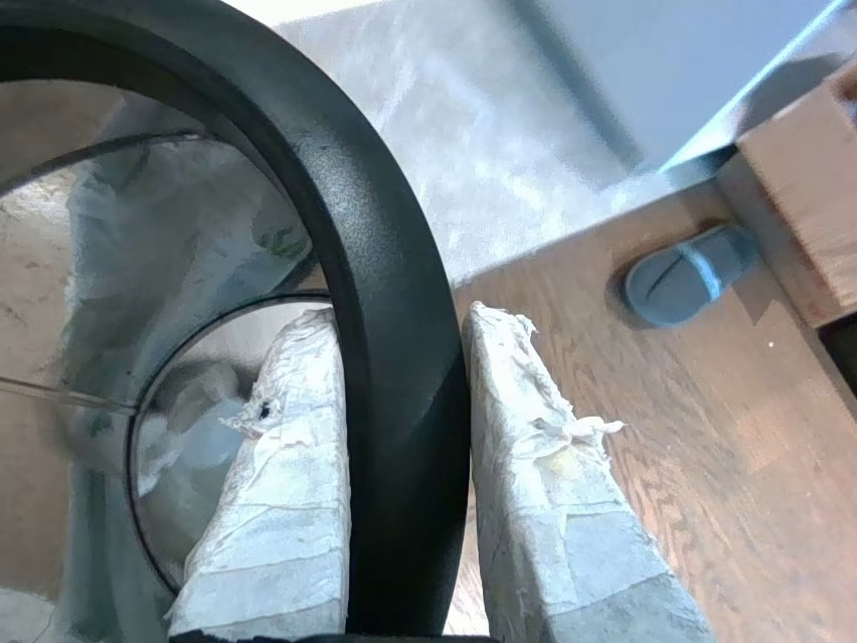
Does the right side of the frame lie nearer to the slipper at pixel (688, 288) than the left side does? yes
Within the frame, could more equal-width items be lined up side by side to the left of the wooden box at pixel (838, 201) than to its right? yes
Assuming x increases rightward, does the slipper at pixel (688, 288) have a larger x-coordinate than the image's centre pixel? yes
Would tapping the wooden box at pixel (838, 201) from the left move it closer to the middle of the image? no
